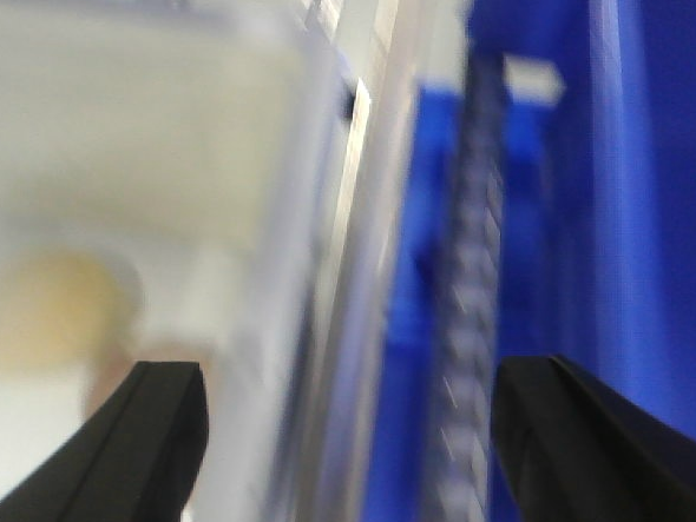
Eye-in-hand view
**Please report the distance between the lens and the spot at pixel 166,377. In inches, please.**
4.2 inches

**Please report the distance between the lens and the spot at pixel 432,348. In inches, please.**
16.8 inches

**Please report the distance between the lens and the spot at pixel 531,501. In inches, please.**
3.8 inches

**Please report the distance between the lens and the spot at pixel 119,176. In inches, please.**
13.6 inches

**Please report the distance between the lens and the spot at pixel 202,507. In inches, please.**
6.3 inches

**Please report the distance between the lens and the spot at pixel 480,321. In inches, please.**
16.5 inches

